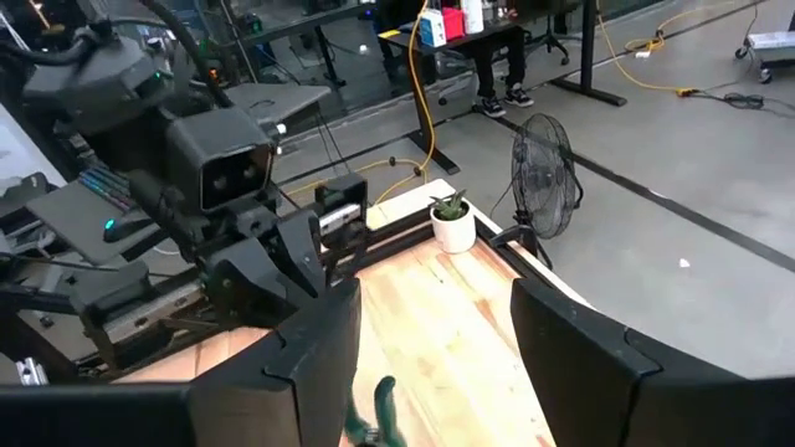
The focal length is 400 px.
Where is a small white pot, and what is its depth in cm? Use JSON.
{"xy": [454, 231], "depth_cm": 71.3}
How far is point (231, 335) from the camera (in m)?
0.693
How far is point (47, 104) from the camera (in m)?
0.215
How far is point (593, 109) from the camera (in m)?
2.908
